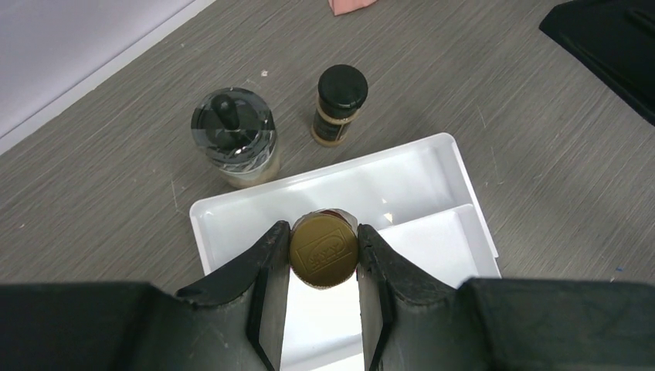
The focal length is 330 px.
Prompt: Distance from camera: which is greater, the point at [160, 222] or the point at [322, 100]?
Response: the point at [160, 222]

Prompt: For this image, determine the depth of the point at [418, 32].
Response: 16.1 inches

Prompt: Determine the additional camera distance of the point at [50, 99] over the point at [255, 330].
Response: 10.6 inches

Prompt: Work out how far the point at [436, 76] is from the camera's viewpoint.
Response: 15.7 inches

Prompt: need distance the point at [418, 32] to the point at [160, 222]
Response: 14.5 inches

